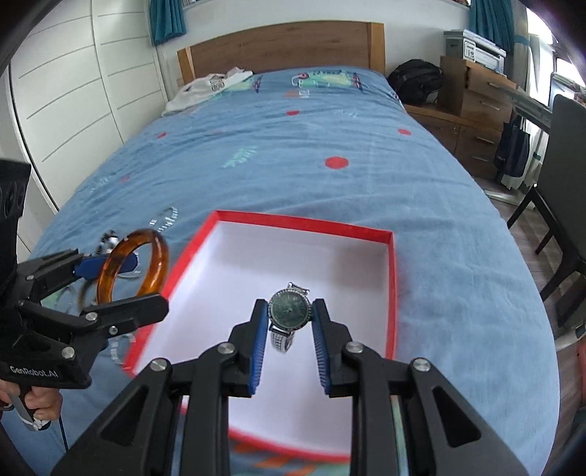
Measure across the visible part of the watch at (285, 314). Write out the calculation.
Real size ≈ 2.3 cm
Opposite edges: (268, 302), (302, 327)
Size in the image = √((302 - 268)² + (327 - 302)²) = 42 px
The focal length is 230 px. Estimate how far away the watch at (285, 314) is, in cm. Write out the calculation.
Depth = focal length × real size / size in the image = 230 × 2.3 / 42 = 12.6 cm
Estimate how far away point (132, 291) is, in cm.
23.1
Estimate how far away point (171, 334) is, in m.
0.196
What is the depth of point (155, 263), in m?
0.124
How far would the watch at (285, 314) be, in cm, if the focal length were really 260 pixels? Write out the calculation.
Depth = focal length × real size / size in the image = 260 × 2.3 / 42 = 14.2 cm
